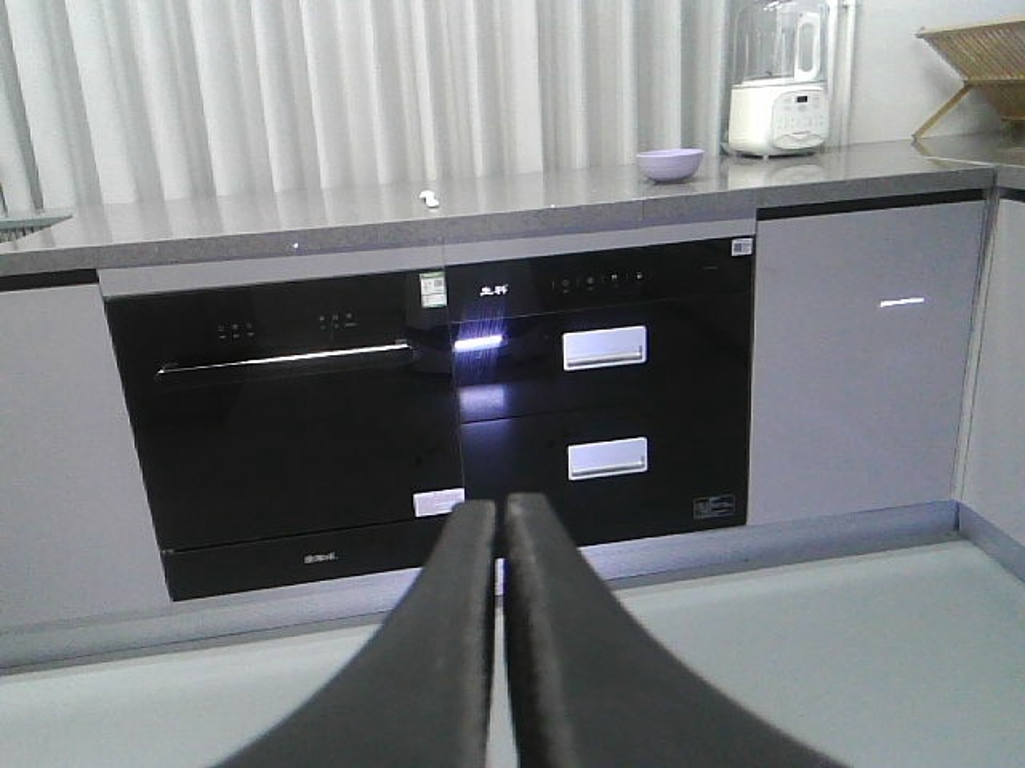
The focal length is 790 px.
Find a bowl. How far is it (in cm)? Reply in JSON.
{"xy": [660, 164], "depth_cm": 153.5}
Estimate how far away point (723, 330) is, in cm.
152.0
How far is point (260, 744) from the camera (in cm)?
6.2
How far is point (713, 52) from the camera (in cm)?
196.3
